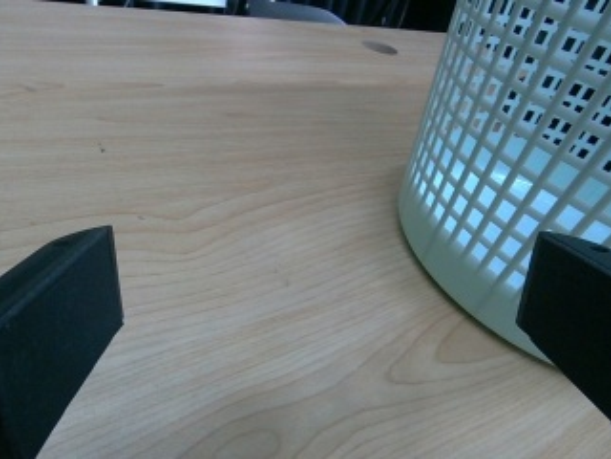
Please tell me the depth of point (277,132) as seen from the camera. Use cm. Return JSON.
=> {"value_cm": 30.7}
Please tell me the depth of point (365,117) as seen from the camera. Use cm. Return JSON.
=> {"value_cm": 36.5}
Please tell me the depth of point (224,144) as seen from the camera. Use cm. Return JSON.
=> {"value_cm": 27.8}
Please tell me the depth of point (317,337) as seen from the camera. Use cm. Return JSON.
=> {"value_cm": 18.0}
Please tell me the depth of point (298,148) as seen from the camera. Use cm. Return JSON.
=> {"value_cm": 29.8}
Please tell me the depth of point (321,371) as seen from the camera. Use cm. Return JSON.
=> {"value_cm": 16.8}
